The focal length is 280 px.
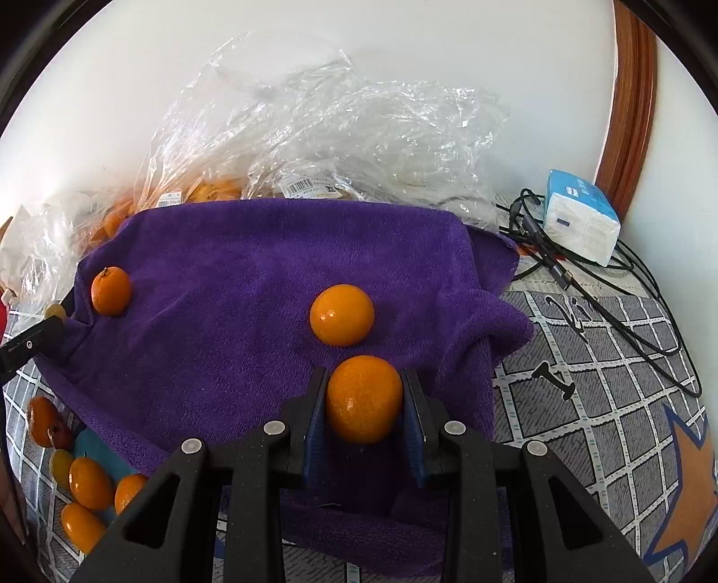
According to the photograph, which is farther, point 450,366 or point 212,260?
point 212,260

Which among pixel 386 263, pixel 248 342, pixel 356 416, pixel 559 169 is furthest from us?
pixel 559 169

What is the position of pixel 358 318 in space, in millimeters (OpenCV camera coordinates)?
(-3, 6, 137)

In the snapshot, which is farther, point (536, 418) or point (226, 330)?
point (226, 330)

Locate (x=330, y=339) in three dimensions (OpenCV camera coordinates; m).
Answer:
(-0.018, 0.017, 0.141)

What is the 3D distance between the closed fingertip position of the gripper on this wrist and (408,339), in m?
0.037

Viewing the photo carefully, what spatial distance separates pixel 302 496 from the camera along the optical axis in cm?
9.6

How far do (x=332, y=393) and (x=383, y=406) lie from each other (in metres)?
0.020

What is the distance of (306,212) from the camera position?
0.676ft

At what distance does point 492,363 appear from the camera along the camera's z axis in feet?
0.371

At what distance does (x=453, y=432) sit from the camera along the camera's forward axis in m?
0.075

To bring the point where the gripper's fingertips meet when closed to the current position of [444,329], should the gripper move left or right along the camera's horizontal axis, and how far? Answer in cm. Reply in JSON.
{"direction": "right", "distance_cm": 4.2}

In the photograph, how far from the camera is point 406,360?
0.141 metres

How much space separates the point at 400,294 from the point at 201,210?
7.69 inches

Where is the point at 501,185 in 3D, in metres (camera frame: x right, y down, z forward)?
(0.195, -0.172, 0.334)

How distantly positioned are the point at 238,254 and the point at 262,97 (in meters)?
0.194

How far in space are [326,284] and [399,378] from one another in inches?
3.73

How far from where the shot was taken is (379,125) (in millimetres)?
233

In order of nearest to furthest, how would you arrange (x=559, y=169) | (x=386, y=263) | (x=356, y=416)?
(x=356, y=416), (x=386, y=263), (x=559, y=169)

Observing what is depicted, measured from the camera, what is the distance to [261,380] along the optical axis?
5.21 inches

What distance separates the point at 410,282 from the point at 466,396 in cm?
9.5

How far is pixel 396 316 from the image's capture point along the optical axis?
16.4 cm

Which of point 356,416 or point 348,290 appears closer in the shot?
point 356,416

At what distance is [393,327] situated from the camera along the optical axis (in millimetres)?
159

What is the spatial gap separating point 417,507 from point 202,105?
0.396 m

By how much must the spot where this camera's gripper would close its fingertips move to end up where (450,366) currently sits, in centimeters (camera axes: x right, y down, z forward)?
(3.9, -0.9, -0.7)

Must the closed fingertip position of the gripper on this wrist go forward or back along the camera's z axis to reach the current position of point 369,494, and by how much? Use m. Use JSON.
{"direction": "back", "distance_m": 0.033}
